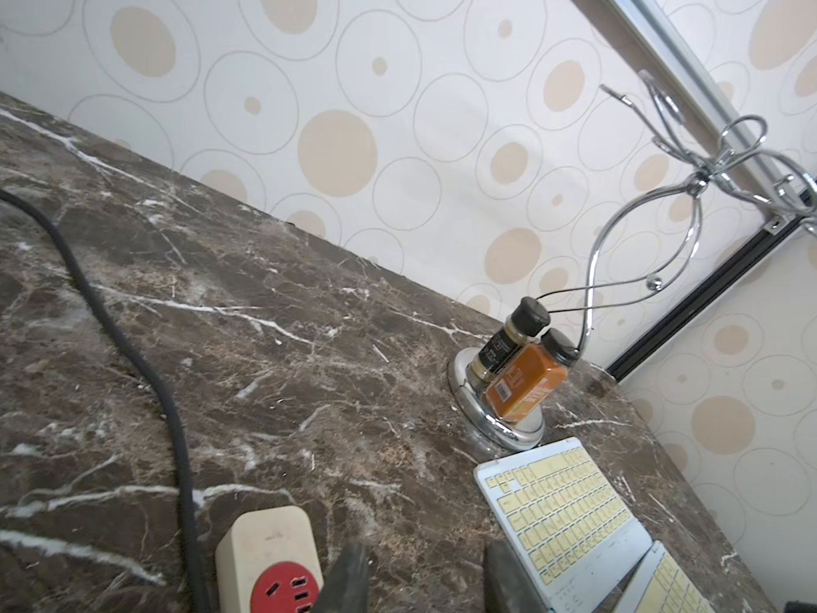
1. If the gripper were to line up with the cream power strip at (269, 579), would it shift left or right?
left
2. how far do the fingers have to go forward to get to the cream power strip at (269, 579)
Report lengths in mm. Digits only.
71
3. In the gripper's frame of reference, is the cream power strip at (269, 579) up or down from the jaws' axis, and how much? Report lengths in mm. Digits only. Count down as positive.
114
